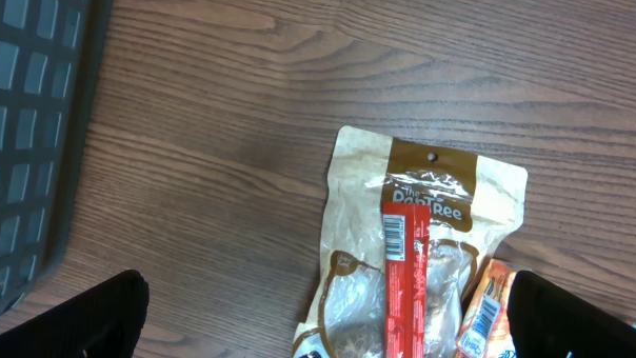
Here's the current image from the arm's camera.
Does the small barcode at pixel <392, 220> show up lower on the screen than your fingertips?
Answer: No.
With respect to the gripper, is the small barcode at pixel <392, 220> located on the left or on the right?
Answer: Right.
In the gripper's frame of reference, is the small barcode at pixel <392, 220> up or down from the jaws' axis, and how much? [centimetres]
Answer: 7.1 centimetres down.
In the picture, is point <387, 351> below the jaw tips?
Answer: Yes.
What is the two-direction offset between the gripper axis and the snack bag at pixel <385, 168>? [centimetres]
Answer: 5.0 centimetres right / 4.4 centimetres down.
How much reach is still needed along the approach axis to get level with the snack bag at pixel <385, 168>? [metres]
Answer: 0.168 metres.
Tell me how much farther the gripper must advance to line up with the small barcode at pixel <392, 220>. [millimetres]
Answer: 137 millimetres.
